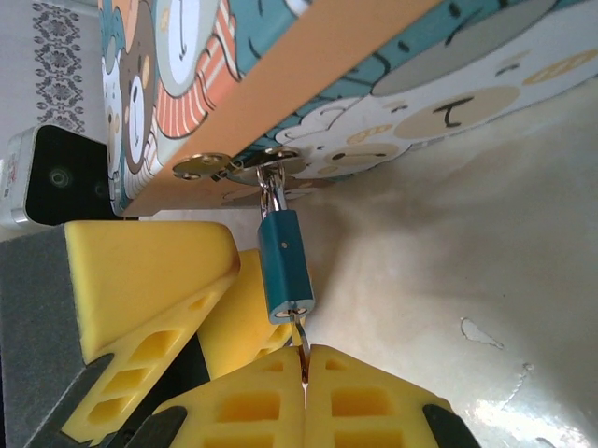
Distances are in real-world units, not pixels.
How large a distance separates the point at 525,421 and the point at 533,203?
55mm

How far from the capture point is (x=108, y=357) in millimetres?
79

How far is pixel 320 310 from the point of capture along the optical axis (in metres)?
0.160

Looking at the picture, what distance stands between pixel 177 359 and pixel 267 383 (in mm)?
88

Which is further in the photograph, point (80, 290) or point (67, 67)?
point (67, 67)

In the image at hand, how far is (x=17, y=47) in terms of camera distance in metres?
0.621

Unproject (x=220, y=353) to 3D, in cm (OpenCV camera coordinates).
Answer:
(-2.9, 4.7, 13.6)

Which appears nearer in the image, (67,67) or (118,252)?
(118,252)

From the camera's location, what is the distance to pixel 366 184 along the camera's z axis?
134 mm

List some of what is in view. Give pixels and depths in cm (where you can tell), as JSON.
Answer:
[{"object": "key", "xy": [299, 334]}, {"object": "padlock", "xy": [285, 266], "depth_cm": 9.0}]

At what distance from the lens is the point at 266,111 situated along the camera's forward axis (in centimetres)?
7.0

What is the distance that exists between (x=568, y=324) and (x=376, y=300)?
0.196 feet

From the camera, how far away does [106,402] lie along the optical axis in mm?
96

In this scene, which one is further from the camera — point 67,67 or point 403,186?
point 67,67

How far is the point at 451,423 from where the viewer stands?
0.059 meters

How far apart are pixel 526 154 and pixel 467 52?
1.68 inches

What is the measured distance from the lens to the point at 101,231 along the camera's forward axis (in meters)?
0.086

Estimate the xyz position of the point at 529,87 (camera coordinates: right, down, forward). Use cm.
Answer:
(4.8, -2.9, 7.6)
